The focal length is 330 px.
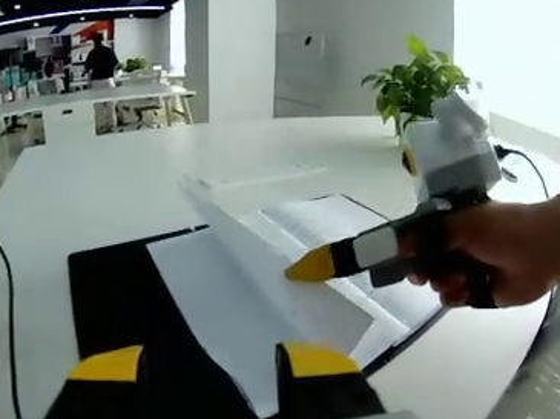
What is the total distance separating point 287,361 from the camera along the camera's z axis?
4.02 inches

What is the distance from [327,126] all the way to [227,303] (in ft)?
3.510

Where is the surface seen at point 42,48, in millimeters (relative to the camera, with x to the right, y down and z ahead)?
(-3420, -2454, 3402)

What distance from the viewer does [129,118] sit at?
404.1 centimetres

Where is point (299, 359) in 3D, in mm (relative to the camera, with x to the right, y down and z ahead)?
(9, 51, 102)

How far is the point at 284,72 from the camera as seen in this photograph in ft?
12.018

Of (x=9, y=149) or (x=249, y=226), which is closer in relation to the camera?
(x=249, y=226)

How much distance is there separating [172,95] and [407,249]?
2550mm

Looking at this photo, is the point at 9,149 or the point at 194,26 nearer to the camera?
the point at 194,26

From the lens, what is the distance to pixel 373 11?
8.678 ft

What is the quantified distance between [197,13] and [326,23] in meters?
1.432

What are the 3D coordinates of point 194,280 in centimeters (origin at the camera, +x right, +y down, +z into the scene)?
(-9.8, 8.3, 35.9)

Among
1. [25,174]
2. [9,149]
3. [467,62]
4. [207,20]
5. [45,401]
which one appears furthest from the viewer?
[9,149]

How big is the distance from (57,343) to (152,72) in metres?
5.041

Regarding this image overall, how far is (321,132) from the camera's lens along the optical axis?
1140 millimetres

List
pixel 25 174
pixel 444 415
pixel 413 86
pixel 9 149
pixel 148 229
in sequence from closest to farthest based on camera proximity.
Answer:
pixel 444 415, pixel 148 229, pixel 25 174, pixel 413 86, pixel 9 149

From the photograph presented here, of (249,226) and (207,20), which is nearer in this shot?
(249,226)

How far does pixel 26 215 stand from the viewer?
1.451 feet

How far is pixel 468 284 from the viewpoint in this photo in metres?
0.212

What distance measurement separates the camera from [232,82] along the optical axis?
2.863 m

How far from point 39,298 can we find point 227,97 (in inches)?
113.12

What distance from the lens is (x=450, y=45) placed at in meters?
2.154

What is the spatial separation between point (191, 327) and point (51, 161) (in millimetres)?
702
